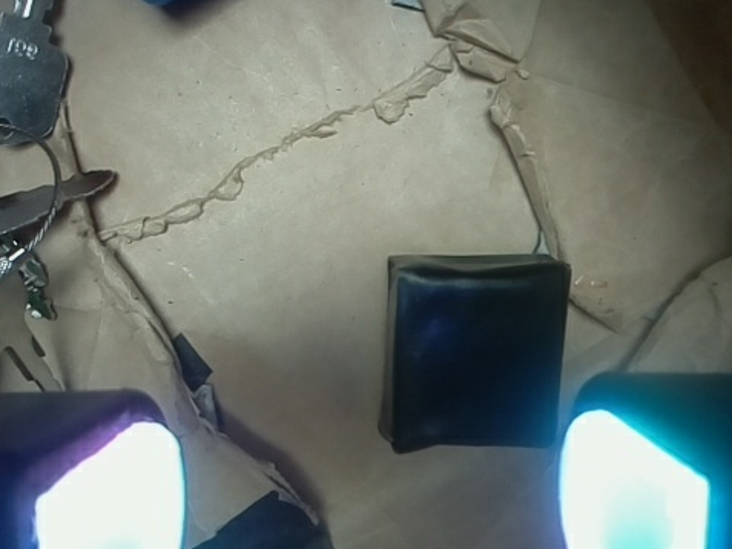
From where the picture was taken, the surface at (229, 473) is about one hundred forty-one millimetres away.
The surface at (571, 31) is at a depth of one hundred thirty-four millimetres.
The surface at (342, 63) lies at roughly one hundred thirty-four millimetres from the camera.
